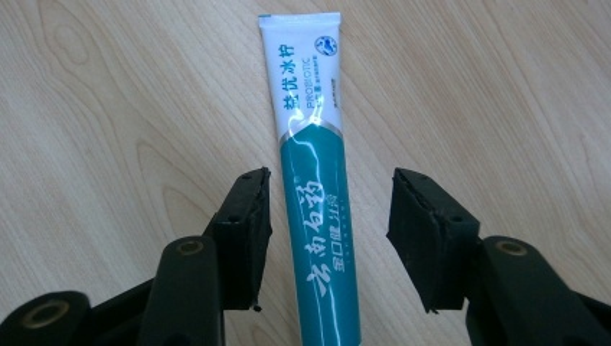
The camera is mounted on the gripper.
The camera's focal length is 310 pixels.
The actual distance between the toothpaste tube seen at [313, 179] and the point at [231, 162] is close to 5.0cm.
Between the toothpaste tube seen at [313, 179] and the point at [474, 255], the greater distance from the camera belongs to the toothpaste tube seen at [313, 179].
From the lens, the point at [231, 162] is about 17.4cm away.
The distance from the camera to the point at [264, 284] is 17.1cm.
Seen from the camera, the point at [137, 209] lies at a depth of 16.8cm.
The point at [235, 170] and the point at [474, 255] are 13.1cm apart.
